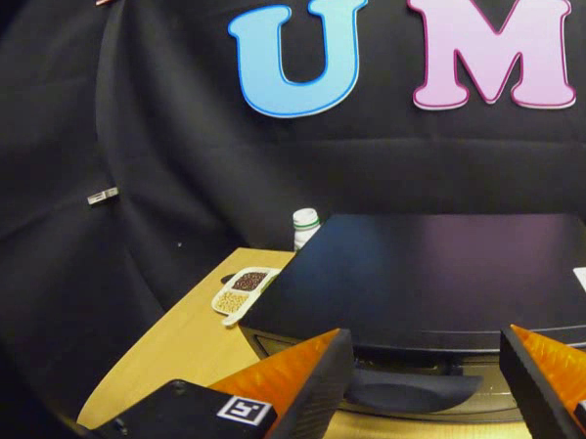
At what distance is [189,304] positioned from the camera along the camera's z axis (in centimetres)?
65.4

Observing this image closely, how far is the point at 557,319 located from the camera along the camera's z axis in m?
0.159

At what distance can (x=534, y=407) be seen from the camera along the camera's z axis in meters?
0.067

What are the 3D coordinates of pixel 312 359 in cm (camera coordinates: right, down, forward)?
(0.3, 6.5, 12.1)

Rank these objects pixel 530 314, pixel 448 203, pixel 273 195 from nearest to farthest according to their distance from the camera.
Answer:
pixel 530 314 < pixel 448 203 < pixel 273 195

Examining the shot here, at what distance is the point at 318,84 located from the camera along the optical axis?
65.3 cm

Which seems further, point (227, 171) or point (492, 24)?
point (227, 171)

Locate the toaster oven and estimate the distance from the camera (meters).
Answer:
(446, 281), 0.241 meters

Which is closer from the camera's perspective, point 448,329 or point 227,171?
point 448,329

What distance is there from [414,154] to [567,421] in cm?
66.8

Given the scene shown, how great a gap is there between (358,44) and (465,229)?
52.2 cm

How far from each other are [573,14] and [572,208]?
0.553 metres

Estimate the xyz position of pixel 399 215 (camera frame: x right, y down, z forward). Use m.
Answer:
(0.128, -0.005, 0.371)

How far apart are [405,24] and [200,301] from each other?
78.3 cm

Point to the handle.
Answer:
(407,391)

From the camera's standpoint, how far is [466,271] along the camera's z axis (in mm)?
245

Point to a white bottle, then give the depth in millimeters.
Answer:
[305,225], 465 millimeters

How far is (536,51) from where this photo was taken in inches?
16.84

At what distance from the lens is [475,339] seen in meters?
0.177

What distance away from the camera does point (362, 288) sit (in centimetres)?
26.8
